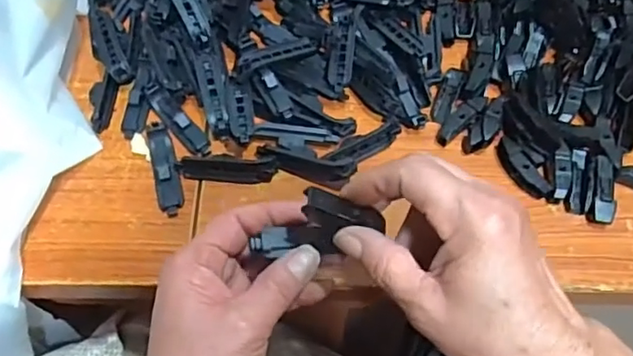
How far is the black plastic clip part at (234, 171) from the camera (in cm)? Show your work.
Edge pixels: (178, 164), (278, 171)
True size ≈ 7.5 cm
Size in the image = √((278 - 178)² + (171 - 164)²) = 100 px
Focal length ≈ 580 px
Depth = focal length · true size / size in the image = 580 · 7.5 / 100 = 43.5 cm
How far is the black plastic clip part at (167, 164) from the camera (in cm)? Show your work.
Edge pixels: (156, 122), (173, 216)
True size ≈ 7.2 cm
Size in the image = √((173 - 156)² + (216 - 122)²) = 96 px
Depth = focal length · true size / size in the image = 580 · 7.2 / 96 = 43.5 cm
